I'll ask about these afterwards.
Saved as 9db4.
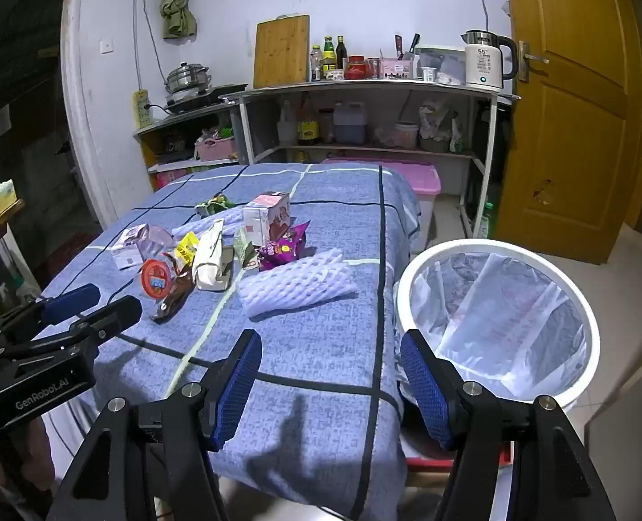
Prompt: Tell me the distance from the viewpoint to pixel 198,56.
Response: Roughly 126.0 centimetres.

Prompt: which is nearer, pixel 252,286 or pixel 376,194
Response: Pixel 252,286.

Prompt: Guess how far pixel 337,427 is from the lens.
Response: Roughly 16.2 centimetres.

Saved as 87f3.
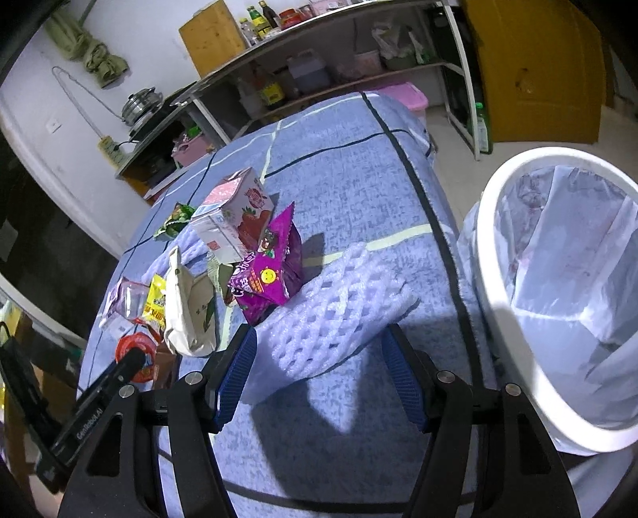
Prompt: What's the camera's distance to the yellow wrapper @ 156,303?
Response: Roughly 19.1 centimetres.

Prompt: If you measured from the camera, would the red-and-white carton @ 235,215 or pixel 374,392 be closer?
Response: Pixel 374,392.

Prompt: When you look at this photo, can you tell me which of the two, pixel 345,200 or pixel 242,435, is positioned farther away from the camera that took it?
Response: Pixel 345,200.

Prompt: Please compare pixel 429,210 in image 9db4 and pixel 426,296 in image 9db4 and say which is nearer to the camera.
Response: Pixel 426,296 in image 9db4.

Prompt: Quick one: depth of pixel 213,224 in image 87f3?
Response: Roughly 16.8 centimetres.

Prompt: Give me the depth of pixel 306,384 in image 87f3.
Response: Roughly 12.3 centimetres.

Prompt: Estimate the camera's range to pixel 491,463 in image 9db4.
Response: Roughly 4.1 centimetres.

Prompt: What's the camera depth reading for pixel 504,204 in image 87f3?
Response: Roughly 14.5 centimetres.

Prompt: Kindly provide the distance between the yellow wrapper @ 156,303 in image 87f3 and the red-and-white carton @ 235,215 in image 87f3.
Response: Roughly 11.5 centimetres.

